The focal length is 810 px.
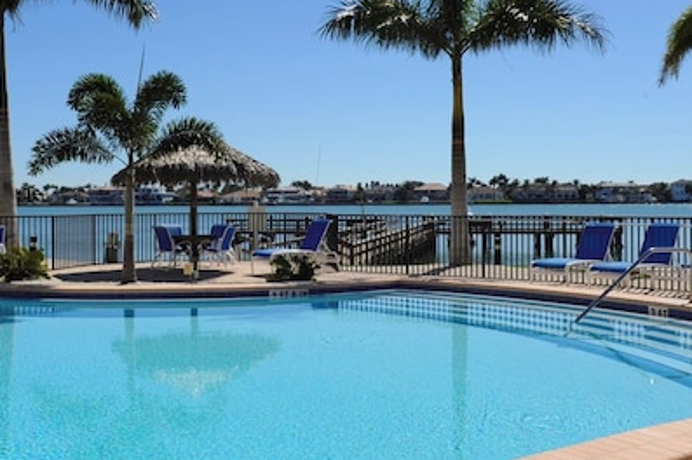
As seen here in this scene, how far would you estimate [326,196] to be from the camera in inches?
3029

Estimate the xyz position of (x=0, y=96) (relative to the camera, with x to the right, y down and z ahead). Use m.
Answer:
(-7.22, -2.79, 16.62)

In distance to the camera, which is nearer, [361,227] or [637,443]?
[637,443]

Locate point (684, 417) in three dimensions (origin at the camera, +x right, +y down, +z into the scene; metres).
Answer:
(2.52, 1.39, 6.14)

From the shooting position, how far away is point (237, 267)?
1633 centimetres

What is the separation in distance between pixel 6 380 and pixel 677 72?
13.5 meters

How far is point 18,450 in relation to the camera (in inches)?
209

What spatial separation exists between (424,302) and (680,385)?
5.34 m

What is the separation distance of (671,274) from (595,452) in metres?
8.95

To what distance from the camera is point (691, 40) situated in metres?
15.1

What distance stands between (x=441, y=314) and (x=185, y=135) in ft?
22.0

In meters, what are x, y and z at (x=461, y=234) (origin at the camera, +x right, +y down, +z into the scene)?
(2.25, 0.08, 15.87)

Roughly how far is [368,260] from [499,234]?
3355mm

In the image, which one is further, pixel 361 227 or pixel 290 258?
pixel 361 227

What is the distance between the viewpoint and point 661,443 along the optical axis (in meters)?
4.01

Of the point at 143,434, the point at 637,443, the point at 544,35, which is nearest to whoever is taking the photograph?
the point at 637,443

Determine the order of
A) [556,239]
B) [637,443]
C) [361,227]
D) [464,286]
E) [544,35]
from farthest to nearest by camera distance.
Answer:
1. [556,239]
2. [361,227]
3. [544,35]
4. [464,286]
5. [637,443]

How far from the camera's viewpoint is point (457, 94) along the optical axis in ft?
55.2

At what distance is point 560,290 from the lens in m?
11.4

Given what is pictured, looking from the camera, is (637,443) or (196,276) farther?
(196,276)

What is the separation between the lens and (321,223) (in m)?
14.3

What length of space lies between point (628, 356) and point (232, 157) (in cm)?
998

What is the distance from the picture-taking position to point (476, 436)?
5.63 metres
